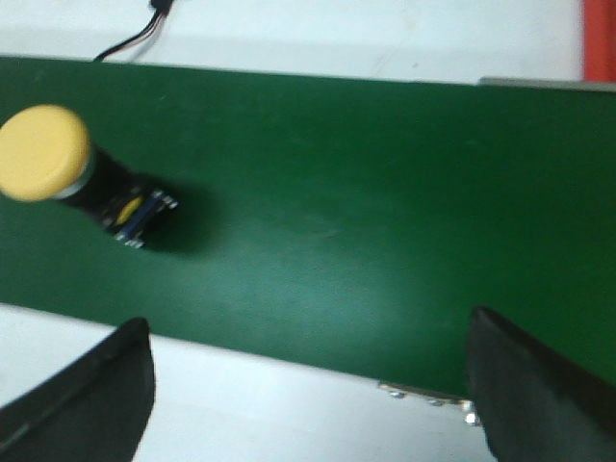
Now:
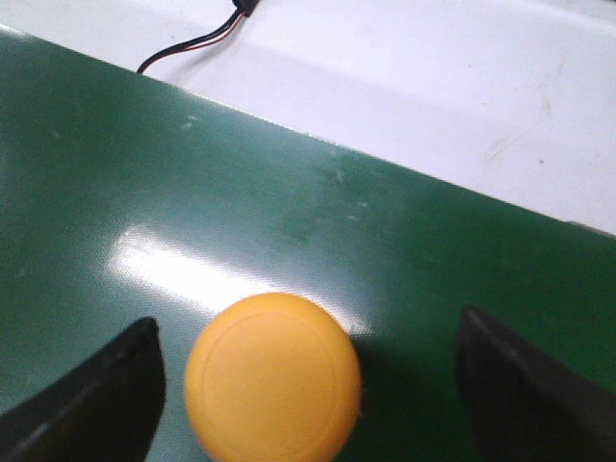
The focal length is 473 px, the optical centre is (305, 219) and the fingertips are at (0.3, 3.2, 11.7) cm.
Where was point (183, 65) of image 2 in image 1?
[129, 59]
